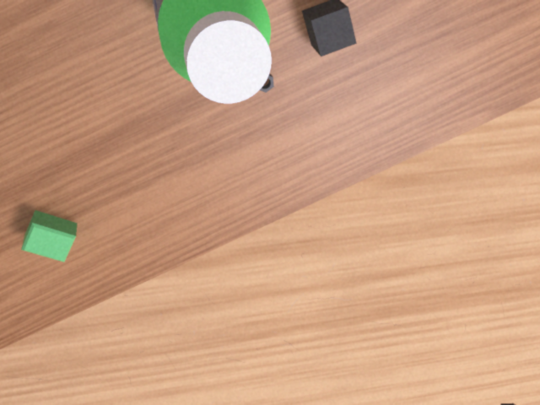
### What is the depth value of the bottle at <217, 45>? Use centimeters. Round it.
22 cm

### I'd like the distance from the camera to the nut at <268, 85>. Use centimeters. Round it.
36 cm

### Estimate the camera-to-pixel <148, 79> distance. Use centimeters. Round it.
35 cm

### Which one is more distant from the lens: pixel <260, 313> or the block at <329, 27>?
Pixel <260, 313>

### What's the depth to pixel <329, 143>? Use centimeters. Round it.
39 cm

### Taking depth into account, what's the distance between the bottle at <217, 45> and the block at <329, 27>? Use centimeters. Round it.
12 cm

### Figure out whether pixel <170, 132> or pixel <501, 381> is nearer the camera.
Pixel <170, 132>

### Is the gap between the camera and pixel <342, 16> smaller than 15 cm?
Nope

